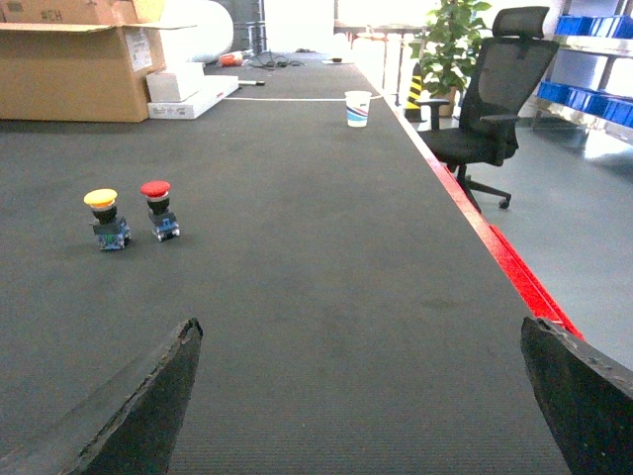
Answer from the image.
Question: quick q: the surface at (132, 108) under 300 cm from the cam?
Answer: yep

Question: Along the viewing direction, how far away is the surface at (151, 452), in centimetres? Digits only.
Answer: 7.8

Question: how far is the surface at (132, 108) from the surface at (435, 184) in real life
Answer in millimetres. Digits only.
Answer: 879

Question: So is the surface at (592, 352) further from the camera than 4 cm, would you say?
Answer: yep

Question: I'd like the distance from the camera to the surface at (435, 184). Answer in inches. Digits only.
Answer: 30.8

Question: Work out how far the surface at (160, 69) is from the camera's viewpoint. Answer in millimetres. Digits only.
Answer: 1212

